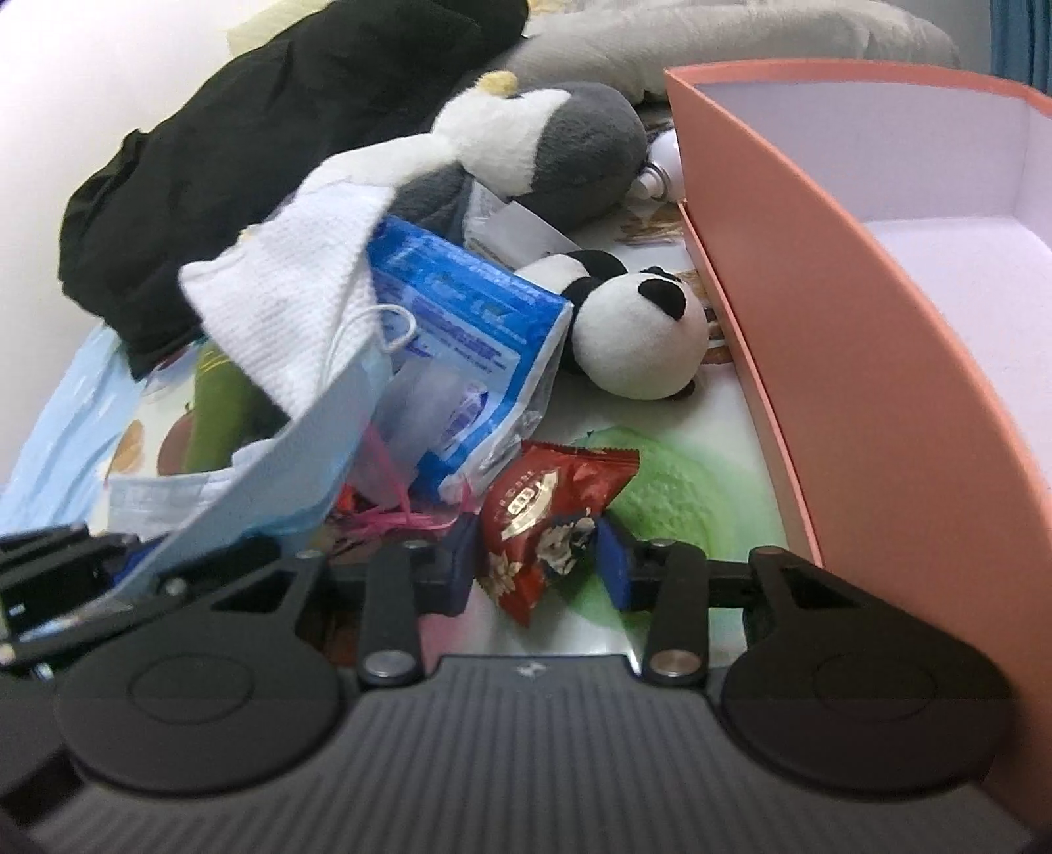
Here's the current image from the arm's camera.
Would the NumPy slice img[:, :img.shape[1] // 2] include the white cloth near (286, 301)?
Yes
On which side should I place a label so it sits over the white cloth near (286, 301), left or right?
Left
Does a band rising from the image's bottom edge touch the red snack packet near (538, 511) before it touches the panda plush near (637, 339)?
Yes
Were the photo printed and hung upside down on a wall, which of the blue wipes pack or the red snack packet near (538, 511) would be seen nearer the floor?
The blue wipes pack
